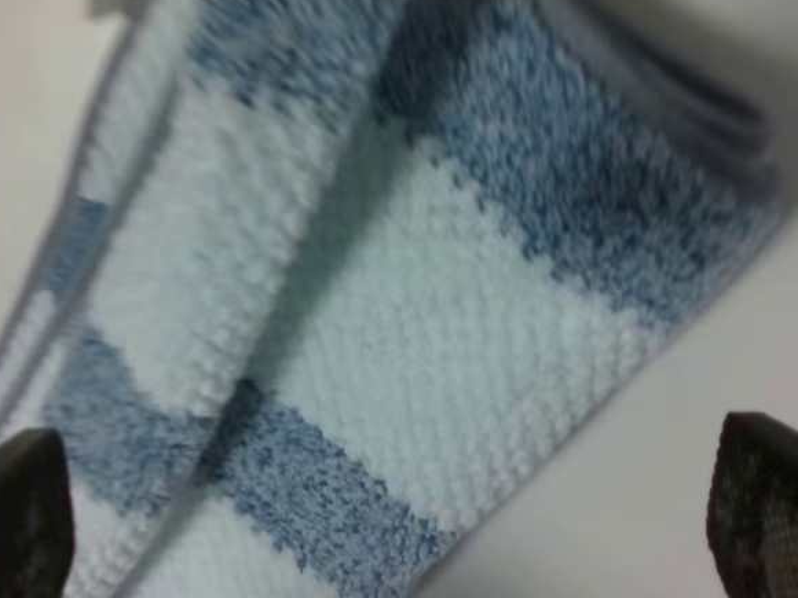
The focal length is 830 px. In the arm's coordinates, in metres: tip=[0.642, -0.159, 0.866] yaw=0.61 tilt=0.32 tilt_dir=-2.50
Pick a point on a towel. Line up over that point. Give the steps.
Towel: at (395, 205)
Spot straight below the gripper: (496, 250)
Gap right in the picture ~ -0.026 m
Gap up in the picture ~ 0.008 m
Picture right, in the arm's axes = (cos(yaw), sin(yaw)) = (cos(0.61), sin(0.61)) = (0.820, 0.573)
Picture up, in the arm's axes = (-sin(yaw), cos(yaw)) = (-0.573, 0.820)
Move = gap right * picture right + gap up * picture up = -0.026 * (0.820, 0.573) + 0.008 * (-0.573, 0.820) = (-0.026, -0.008) m
Goal = tip + move = (0.642, -0.159) + (-0.026, -0.008) = (0.616, -0.167) m
Length of the move = sqrt((-0.026)**2 + (-0.008)**2) = 0.027 m
Already lined up (within 0.02 m)? 0.027 >= 0.02, so no
